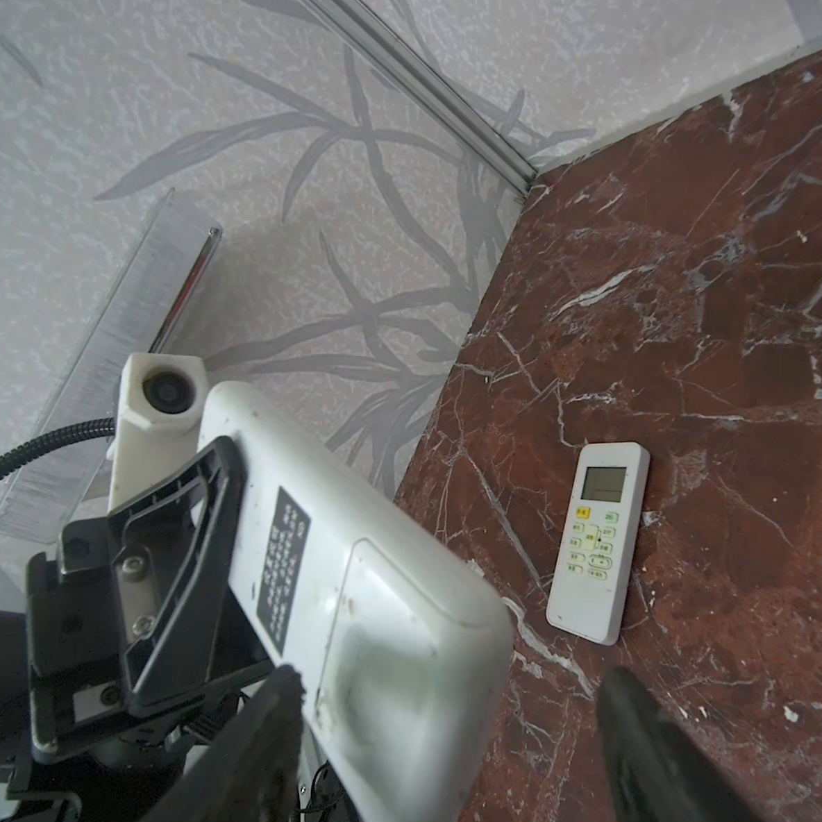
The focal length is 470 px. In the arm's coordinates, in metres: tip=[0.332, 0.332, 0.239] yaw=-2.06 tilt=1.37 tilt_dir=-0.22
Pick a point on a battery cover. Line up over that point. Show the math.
Battery cover: at (407, 648)
Going straight down, the gripper lands at: (438, 687)
Gap right in the picture ≈ 0.009 m, after correcting for the viewing angle (in raw pixels, the point is left of the landing spot)
Gap up in the picture ≈ 0.002 m
Picture right, in the arm's axes = (cos(yaw), sin(yaw)) = (cos(-2.06), sin(-2.06)) = (-0.470, -0.883)
Picture up, in the arm's axes = (-sin(yaw), cos(yaw)) = (0.883, -0.470)
Move = gap right × picture right + gap up × picture up = 0.009 × (-0.470, -0.883) + 0.002 × (0.883, -0.470) = (-0.002, -0.009) m
Goal = tip + move = (0.332, 0.332) + (-0.002, -0.009) = (0.330, 0.323) m
Length of the move = √((-0.002)² + (-0.009)²) = 0.009 m
Lined up before moving (within 0.02 m)? 0.009 < 0.02, so yes
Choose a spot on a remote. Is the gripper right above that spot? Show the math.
Remote: at (344, 575)
Going straight down, the gripper lands at: (438, 687)
Gap right in the picture ≈ -0.004 m
Gap up in the picture ≈ 0.017 m
Picture right, in the arm's axes = (cos(yaw), sin(yaw)) = (cos(-2.06), sin(-2.06)) = (-0.470, -0.883)
Picture up, in the arm's axes = (-sin(yaw), cos(yaw)) = (0.883, -0.470)
Move = gap right × picture right + gap up × picture up = -0.004 × (-0.470, -0.883) + 0.017 × (0.883, -0.470) = (0.017, -0.004) m
Goal = tip + move = (0.332, 0.332) + (0.017, -0.004) = (0.349, 0.328) m
Length of the move = √(0.017² + (-0.004)²) = 0.017 m
Lined up (within 0.02 m)? 0.017 < 0.02, so yes
